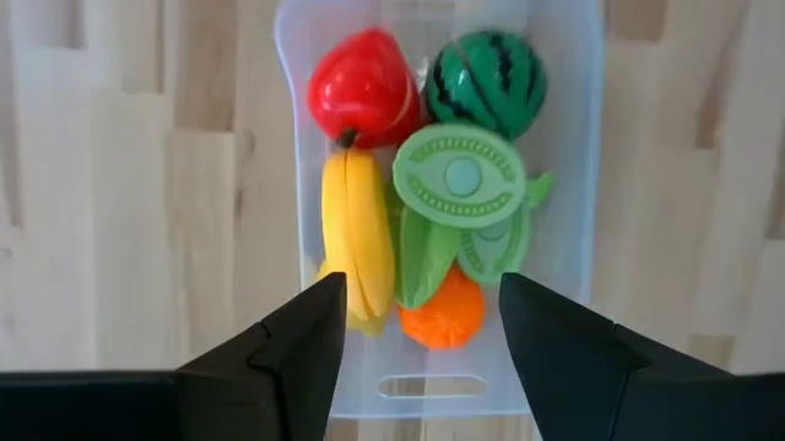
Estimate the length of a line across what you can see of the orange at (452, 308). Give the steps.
Actual span: about 5.0 cm
Endpoints: (414, 340), (480, 286)
Span in the image = sqrt((480 - 414)^2 + (340 - 286)^2) = 85 px
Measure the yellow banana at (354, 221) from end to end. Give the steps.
Actual span: about 9.5 cm
Endpoints: (346, 151), (369, 332)
Span in the image = sqrt((369 - 346)^2 + (332 - 151)^2) = 182 px
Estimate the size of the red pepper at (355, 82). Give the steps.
Actual span: about 5.5 cm
Endpoints: (337, 45), (385, 145)
Span in the image = sqrt((385 - 337)^2 + (145 - 45)^2) = 111 px
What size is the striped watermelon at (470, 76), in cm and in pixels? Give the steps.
Actual span: about 6.0 cm
Endpoints: (431, 66), (545, 95)
Span in the image = sqrt((545 - 431)^2 + (95 - 66)^2) = 118 px
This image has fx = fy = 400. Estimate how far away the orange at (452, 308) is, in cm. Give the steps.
Depth = focal length * actual span / span in the image = 400 * 5.0 / 85 = 23.5 cm
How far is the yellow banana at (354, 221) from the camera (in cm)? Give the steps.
Depth = focal length * actual span / span in the image = 400 * 9.5 / 182 = 20.9 cm
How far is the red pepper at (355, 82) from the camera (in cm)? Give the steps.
Depth = focal length * actual span / span in the image = 400 * 5.5 / 111 = 19.8 cm
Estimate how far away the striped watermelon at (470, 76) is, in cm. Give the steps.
Depth = focal length * actual span / span in the image = 400 * 6.0 / 118 = 20.3 cm
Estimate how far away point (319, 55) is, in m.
0.24
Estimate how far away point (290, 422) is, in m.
0.06
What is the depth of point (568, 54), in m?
0.25
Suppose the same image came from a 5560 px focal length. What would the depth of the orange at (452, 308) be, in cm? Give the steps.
Depth = focal length * actual span / span in the image = 5560 * 5.0 / 85 = 327.1 cm
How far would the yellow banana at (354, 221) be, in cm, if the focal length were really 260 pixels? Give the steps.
Depth = focal length * actual span / span in the image = 260 * 9.5 / 182 = 13.6 cm
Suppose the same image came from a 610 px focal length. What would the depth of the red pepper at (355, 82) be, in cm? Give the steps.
Depth = focal length * actual span / span in the image = 610 * 5.5 / 111 = 30.2 cm
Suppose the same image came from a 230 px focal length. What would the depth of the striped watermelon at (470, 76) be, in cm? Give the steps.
Depth = focal length * actual span / span in the image = 230 * 6.0 / 118 = 11.7 cm
